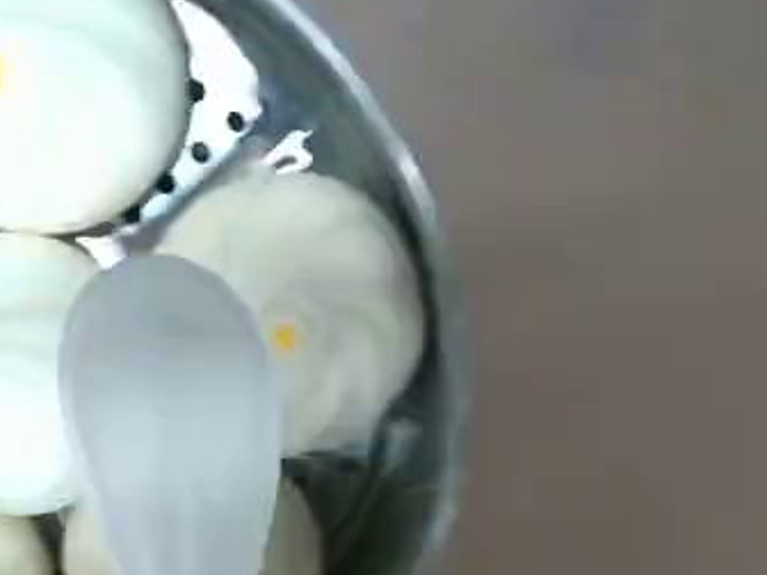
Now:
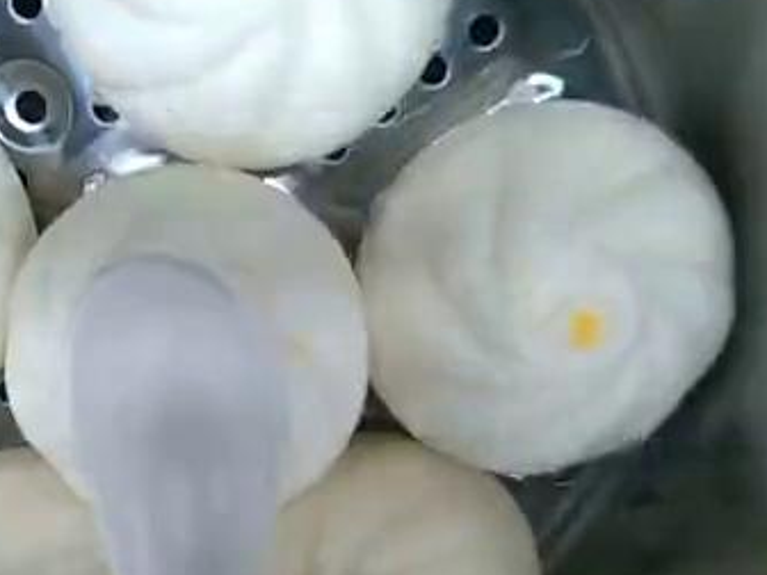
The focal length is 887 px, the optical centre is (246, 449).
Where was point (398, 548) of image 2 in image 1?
hidden
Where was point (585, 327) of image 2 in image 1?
[285, 339]
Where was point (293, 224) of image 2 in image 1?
[81, 274]
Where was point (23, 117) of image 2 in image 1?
out of view
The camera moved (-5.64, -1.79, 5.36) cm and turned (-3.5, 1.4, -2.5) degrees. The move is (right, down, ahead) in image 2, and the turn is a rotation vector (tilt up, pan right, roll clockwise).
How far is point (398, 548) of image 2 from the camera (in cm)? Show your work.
In image 1: hidden, so can't triangulate
Estimated depth ≈ 19.3 cm
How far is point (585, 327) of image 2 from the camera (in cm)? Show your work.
In image 1: (285, 339)
Lens distortion: small
Without the rotation = (285, 339) rotated by (3.5, -1.4, 2.5) degrees = (270, 285)
Parallax in x = 270 - 585 = -315 px
Pixels from centre = 270 - 246 = 24 px
Depth = (focal length · move right - pixels from centre · move ahead) / parallax = (887 · (-5.64) - 24 · 5.36) / (-315) = (-5002.68 - 128.64) / (-315) = -5131.32 / (-315) = 16.3 cm
